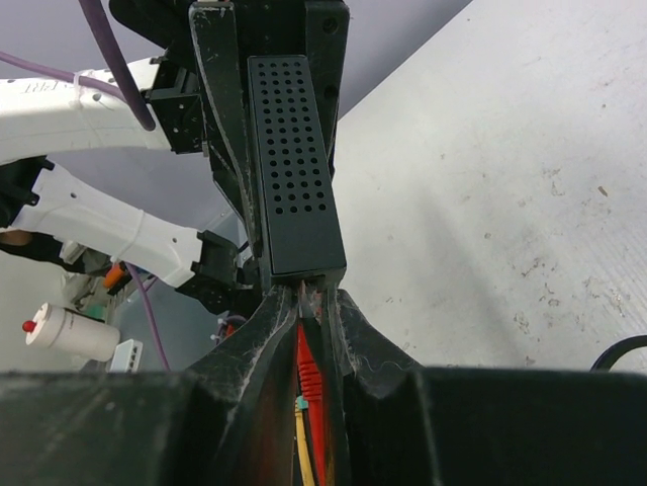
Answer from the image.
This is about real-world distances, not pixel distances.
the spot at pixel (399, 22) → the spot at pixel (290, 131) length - 24.1 inches
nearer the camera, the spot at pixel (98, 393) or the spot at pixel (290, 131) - the spot at pixel (98, 393)
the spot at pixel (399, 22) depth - 26.9 inches
